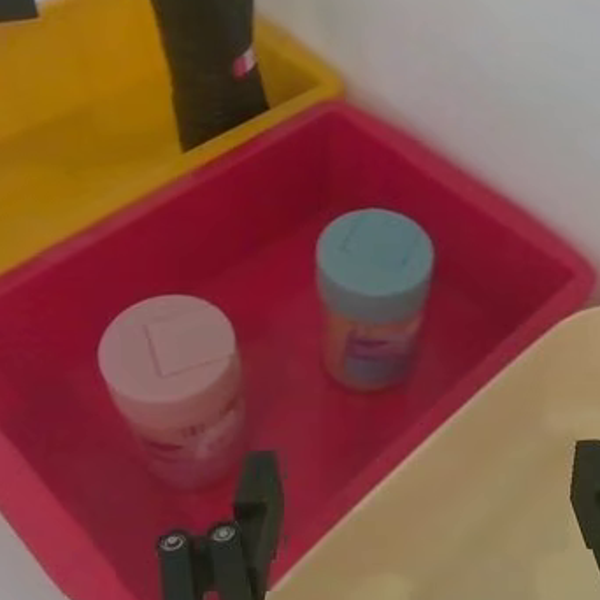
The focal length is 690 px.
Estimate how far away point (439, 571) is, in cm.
30.0
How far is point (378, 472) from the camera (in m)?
0.245
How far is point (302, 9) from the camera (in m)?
0.388
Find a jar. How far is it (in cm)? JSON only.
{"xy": [374, 251], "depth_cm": 28.8}
